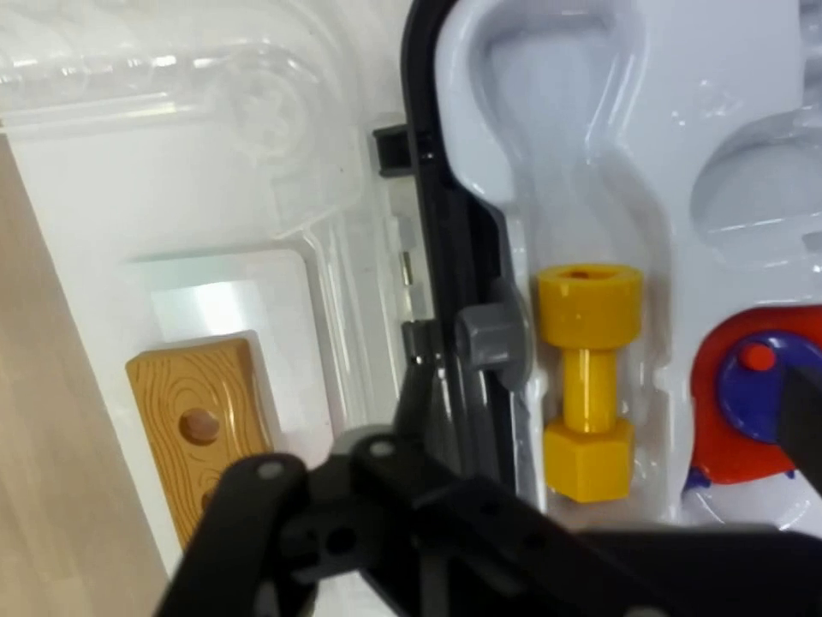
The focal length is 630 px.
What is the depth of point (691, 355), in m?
0.183
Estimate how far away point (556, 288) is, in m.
0.173
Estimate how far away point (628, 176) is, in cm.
17.4
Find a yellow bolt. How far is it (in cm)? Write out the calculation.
Location: (590, 292)
Endpoints: (589, 264), (589, 501)
Apparent size = 501 - 264 = 237 px
Real size ~ 7.0 cm
Depth = focal length * real size / apparent size = 630 * 7.0 / 237 = 18.6 cm
